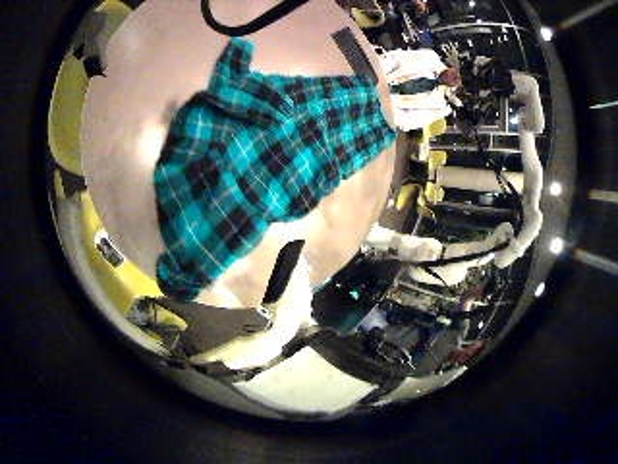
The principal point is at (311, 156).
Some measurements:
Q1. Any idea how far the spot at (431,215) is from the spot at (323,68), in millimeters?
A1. 2942 millimeters

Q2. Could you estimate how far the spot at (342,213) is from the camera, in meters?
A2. 0.376 meters

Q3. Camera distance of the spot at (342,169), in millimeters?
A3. 322 millimeters

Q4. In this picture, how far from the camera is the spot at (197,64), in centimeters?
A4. 16.1 centimeters

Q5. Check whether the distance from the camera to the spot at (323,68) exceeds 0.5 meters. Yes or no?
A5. no

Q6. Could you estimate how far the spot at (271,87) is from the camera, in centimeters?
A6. 19.3 centimeters

